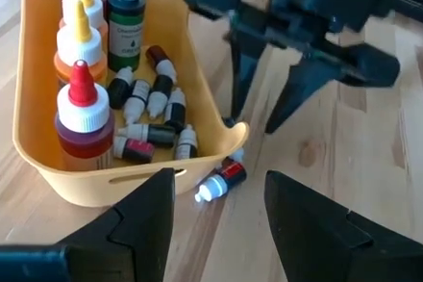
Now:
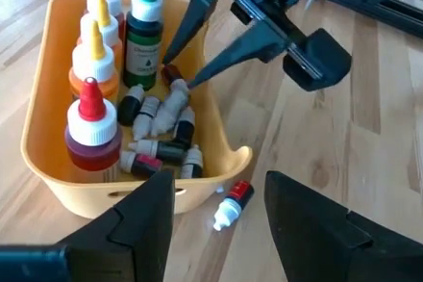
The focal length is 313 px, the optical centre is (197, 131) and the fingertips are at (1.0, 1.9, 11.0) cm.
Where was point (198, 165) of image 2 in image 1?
[193, 144]
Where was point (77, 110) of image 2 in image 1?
[67, 95]
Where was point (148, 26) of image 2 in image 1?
[130, 5]
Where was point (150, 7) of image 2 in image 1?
out of view
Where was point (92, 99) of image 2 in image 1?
[83, 84]
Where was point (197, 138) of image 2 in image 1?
[189, 118]
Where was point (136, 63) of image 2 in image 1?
[120, 44]
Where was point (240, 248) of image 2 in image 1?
[229, 227]
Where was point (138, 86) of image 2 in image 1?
[127, 68]
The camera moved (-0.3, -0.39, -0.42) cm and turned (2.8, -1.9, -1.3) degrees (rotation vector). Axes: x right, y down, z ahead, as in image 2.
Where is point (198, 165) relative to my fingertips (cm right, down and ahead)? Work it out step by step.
Match in image 1: (193, 144)
Lens distortion: small
With the camera's turn undone = (193, 144) rotated by (-2.8, 1.9, 1.3) degrees = (203, 159)
Shift in y = 159 - 165 = -6 px, too small to triangulate
Estimated depth: about 26.5 cm
Right of the camera = (x - centre x) * depth / focal length = (198 - 197) * 26.5 / 313 = 0.1 cm
Down from the camera = (y - centre y) * depth / focal length = (165 - 131) * 26.5 / 313 = 2.9 cm
Offset = (right, down, depth) - fingertips = (0.1, 2.9, 26.5) - (1.0, 1.9, 11.0) = (-0.9, 1.0, 15.5) cm
Between the fingers? no
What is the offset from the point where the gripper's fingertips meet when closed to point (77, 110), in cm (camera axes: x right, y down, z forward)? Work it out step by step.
Match in image 1: (67, 95)
Lens distortion: small
With the camera's turn undone = (67, 95) rotated by (-2.8, 1.9, 1.3) degrees = (80, 108)
Shift in x = 80 - 77 = 3 px, too small to triangulate
Estimated depth: about 18.0 cm
Right of the camera = (x - centre x) * depth / focal length = (77 - 197) * 18.0 / 313 = -6.9 cm
Down from the camera = (y - centre y) * depth / focal length = (110 - 131) * 18.0 / 313 = -1.2 cm
Offset = (right, down, depth) - fingertips = (-6.9, -1.2, 18.0) - (1.0, 1.9, 11.0) = (-7.9, -3.1, 7.0) cm
Between the fingers? no
